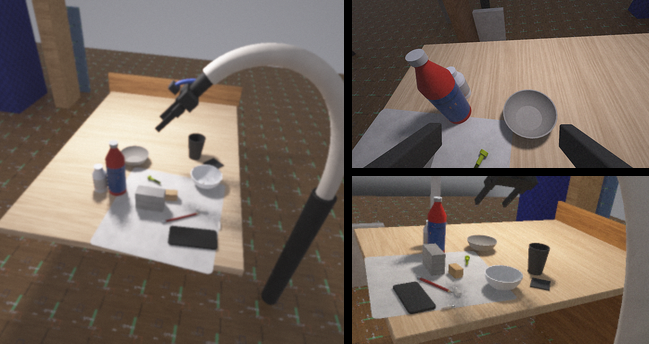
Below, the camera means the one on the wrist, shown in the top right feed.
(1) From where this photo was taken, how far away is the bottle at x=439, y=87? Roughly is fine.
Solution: Roughly 25 centimeters.
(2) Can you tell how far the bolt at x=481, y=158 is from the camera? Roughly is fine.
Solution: 30 centimeters from the camera.
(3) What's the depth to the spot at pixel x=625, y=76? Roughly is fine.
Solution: It's roughly 40 centimeters from the lens.
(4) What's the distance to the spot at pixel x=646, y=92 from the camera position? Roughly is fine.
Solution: Roughly 36 centimeters.
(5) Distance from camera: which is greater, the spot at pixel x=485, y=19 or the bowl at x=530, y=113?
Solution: I think the spot at pixel x=485, y=19.
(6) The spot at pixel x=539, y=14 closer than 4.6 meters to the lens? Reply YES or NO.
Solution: YES
